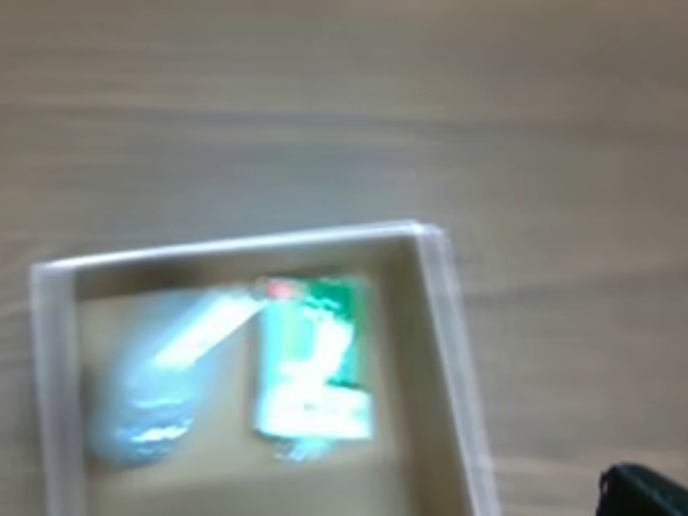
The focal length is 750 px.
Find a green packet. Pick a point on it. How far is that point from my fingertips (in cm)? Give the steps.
Where the fingertips would meet: at (226, 490), depth: about 9.5 cm
Green packet: at (314, 399), depth: about 43.8 cm
Ahead = object depth - fingertip depth = 43.8 - 9.5 = 34.3 cm
Right of the fingertips: about 4.8 cm
Down from the fingertips: about 6.8 cm
Total distance = sqrt(ahead^2 + right^2 + down^2) = sqrt(34.3^2 + 4.8^2 + 6.8^2) = 35.3 cm
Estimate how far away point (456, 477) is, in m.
0.418
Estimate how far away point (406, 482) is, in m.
0.431
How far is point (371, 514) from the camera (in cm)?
42.5
